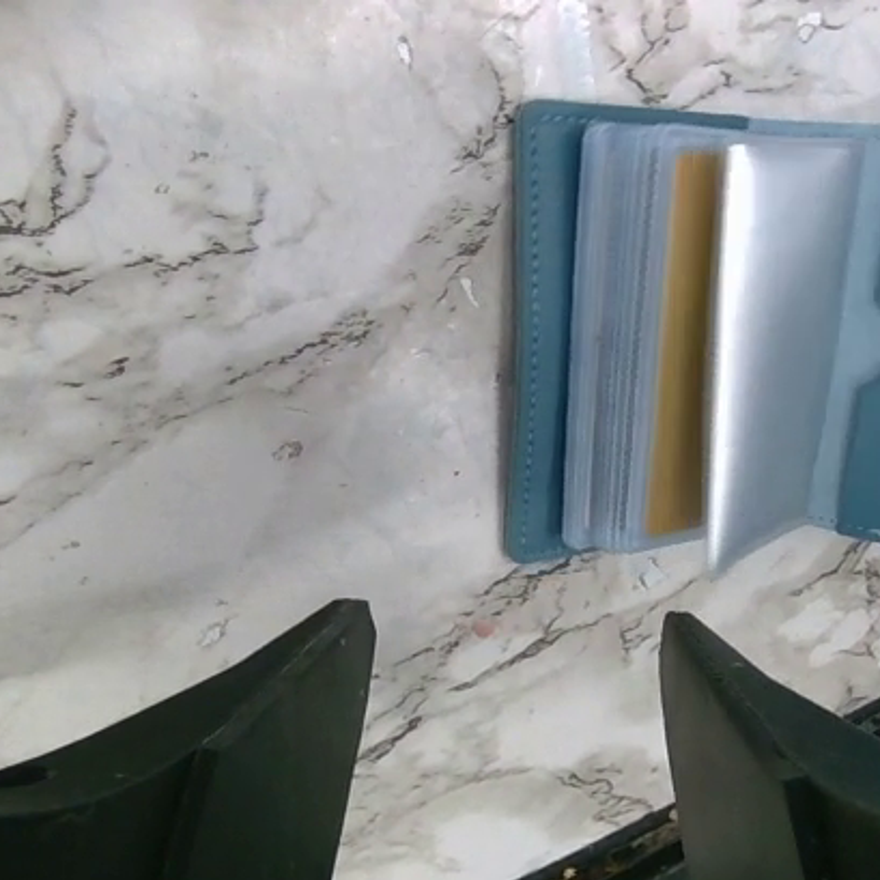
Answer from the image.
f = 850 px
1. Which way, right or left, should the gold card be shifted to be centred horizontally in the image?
left
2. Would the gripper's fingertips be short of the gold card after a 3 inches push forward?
no
